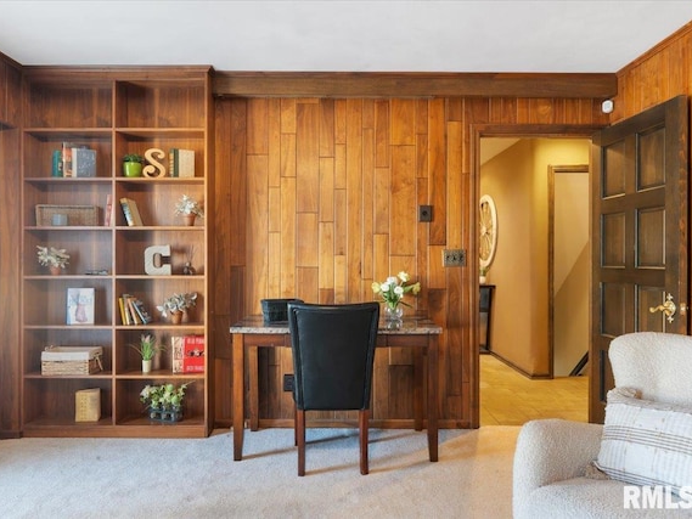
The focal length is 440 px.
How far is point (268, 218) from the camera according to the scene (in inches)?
124

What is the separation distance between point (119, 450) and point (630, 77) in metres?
4.11

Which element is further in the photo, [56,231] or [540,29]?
[56,231]

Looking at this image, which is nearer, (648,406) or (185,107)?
(648,406)

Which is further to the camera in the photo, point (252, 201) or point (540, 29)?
point (252, 201)

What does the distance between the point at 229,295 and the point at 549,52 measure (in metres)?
2.63

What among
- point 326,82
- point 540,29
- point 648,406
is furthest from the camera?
point 326,82

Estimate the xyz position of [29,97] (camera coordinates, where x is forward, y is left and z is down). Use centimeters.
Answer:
(296, 219, -112)

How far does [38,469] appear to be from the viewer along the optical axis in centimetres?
244

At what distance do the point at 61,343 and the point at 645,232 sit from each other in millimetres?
3925

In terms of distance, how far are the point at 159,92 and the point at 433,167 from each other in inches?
80.4

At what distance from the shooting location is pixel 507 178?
527 centimetres

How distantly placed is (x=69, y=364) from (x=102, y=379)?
29 cm

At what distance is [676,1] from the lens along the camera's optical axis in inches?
87.7

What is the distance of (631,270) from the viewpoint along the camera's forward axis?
2.75m

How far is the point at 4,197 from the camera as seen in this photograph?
2.89 m

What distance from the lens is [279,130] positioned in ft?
10.3

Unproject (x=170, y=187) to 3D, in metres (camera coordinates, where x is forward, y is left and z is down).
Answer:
(3.14, 1.27, -0.52)

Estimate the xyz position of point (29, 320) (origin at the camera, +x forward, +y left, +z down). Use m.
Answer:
(2.95, 2.18, 0.42)

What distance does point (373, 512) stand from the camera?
2073 mm

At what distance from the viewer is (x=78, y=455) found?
104 inches

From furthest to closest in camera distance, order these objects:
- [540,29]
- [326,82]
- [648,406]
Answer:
[326,82] → [540,29] → [648,406]

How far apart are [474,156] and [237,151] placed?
170 centimetres
